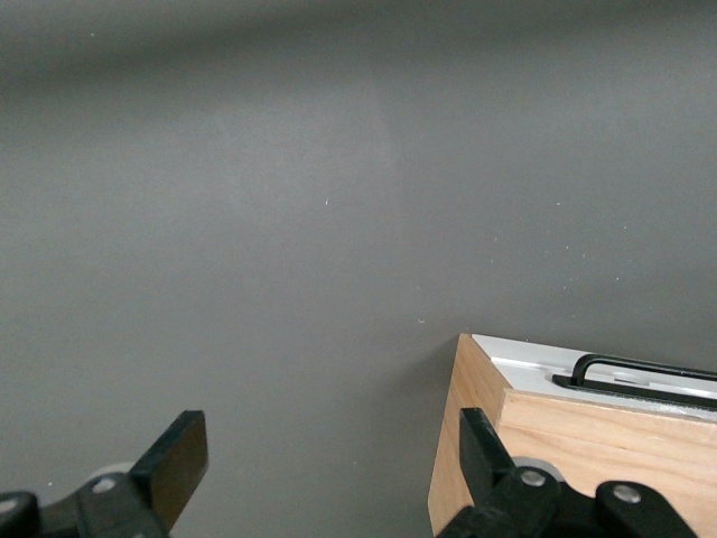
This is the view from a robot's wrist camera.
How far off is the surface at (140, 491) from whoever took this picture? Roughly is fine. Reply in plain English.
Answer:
The surface at (140, 491) has a depth from the camera of 0.11m.
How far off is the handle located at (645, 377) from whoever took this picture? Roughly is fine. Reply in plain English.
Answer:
The handle located at (645, 377) has a depth from the camera of 0.43m.
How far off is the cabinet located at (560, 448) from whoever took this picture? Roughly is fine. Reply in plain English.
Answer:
The cabinet located at (560, 448) has a depth from the camera of 0.39m.
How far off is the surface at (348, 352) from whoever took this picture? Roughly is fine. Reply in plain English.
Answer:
The surface at (348, 352) has a depth from the camera of 0.60m.
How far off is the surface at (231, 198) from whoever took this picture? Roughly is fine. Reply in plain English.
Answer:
The surface at (231, 198) has a depth from the camera of 0.58m.
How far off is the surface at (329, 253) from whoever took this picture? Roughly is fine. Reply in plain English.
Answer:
The surface at (329, 253) has a depth from the camera of 0.58m.
